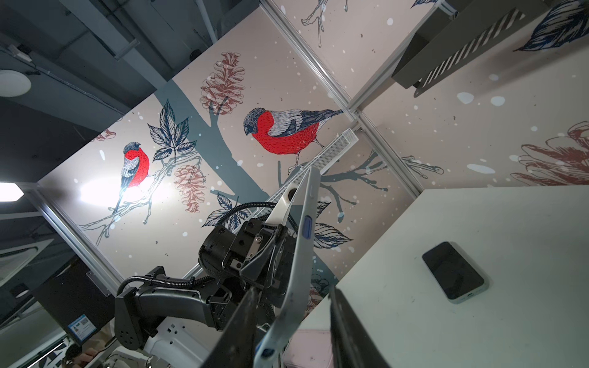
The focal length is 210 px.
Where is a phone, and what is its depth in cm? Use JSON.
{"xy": [461, 281], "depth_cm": 40.9}
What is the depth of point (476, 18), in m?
0.25
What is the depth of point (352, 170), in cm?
83.8
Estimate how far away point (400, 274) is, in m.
0.55
